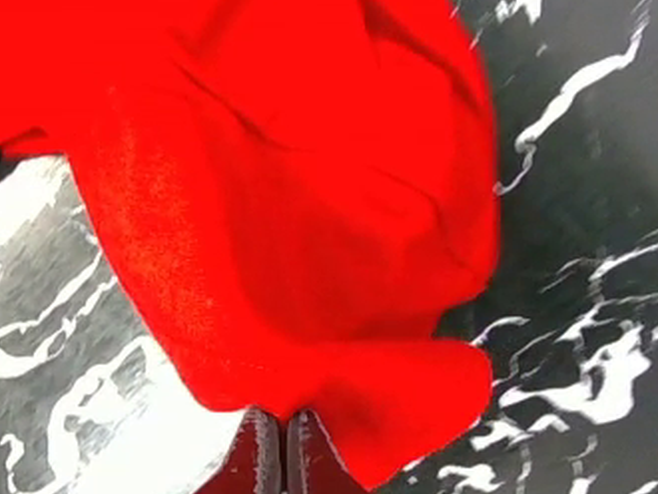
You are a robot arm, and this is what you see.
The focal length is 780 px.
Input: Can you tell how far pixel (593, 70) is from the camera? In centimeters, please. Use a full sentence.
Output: The range from the camera to pixel (593, 70) is 30.4 centimeters.
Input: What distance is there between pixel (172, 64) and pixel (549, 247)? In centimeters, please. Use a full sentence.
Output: Between pixel (172, 64) and pixel (549, 247), the distance is 15.5 centimeters.
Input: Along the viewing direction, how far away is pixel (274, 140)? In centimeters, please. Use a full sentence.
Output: Seen from the camera, pixel (274, 140) lies at a depth of 27.7 centimeters.
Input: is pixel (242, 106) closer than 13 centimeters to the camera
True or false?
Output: false
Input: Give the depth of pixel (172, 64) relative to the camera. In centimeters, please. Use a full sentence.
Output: The estimated depth of pixel (172, 64) from the camera is 27.4 centimeters.
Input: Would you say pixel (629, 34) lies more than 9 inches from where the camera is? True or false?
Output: true
